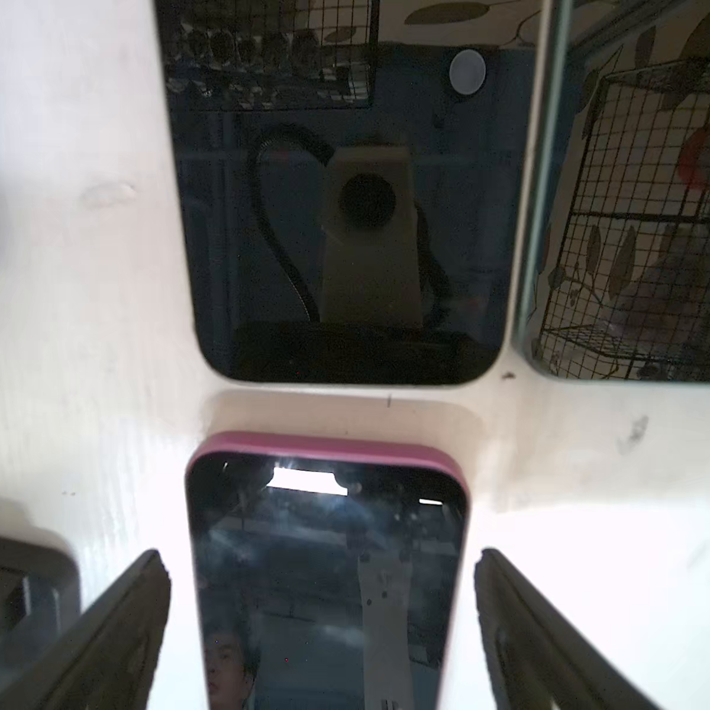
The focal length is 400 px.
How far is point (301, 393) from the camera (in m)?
0.102
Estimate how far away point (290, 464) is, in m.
0.098
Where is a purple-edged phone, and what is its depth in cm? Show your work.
Position in the image: (329, 523)
Edges: (195, 571), (457, 571)
Span in the image = 457 − 195 = 262 px
True span ≈ 7.0 cm
Distance from the camera = focal length × true span ÷ span in the image = 400 × 7.0 ÷ 262 = 10.7 cm
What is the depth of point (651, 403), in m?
0.095
